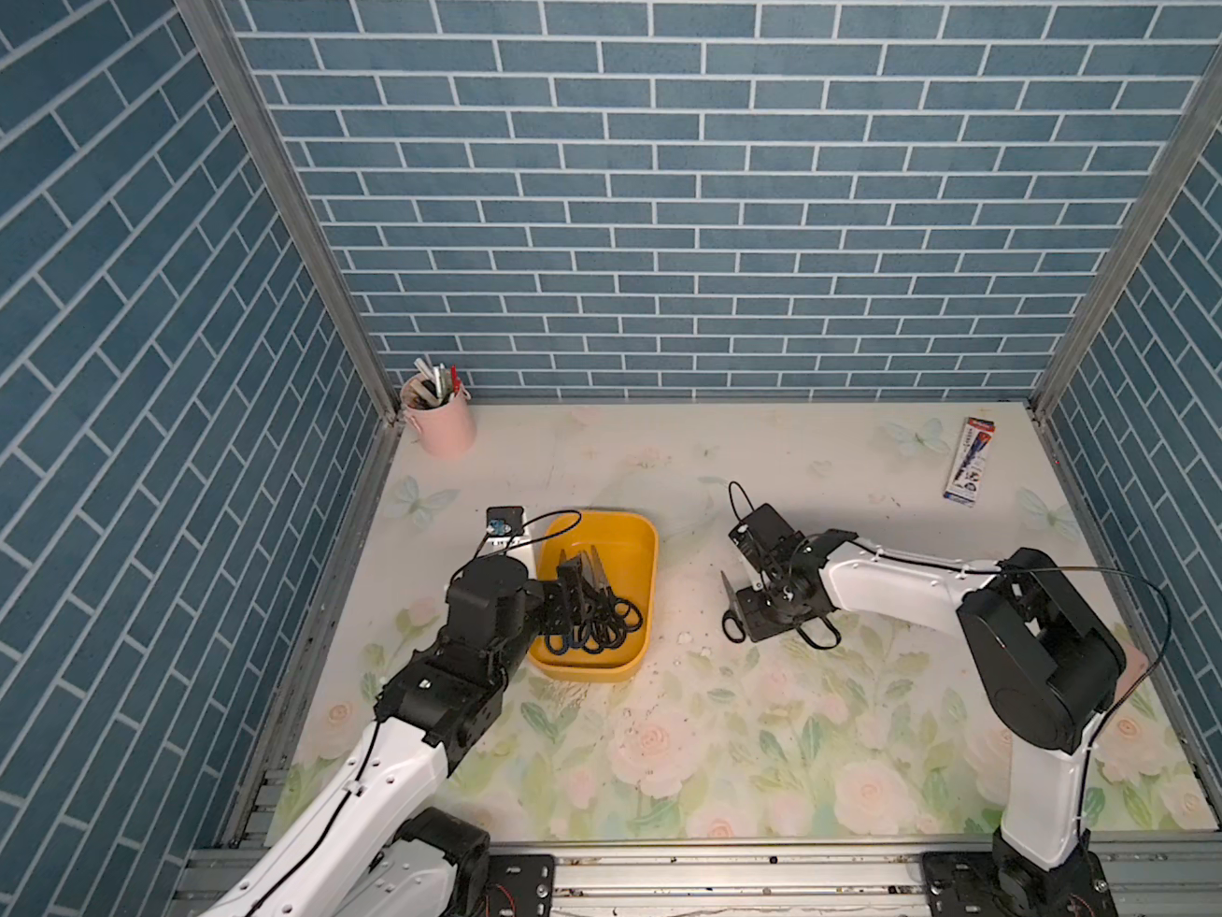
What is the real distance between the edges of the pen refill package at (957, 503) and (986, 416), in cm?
19.1
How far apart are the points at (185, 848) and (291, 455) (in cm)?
49.0
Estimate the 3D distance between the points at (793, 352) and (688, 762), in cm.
67.9
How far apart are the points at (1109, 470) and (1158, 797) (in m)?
0.488
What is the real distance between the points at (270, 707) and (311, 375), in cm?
47.5
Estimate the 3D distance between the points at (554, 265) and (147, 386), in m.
0.540
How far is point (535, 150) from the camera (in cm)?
91.9
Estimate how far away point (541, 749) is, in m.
0.856
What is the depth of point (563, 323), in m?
1.138
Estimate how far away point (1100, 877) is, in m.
0.759
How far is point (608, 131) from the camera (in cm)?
89.9
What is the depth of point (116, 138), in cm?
67.2
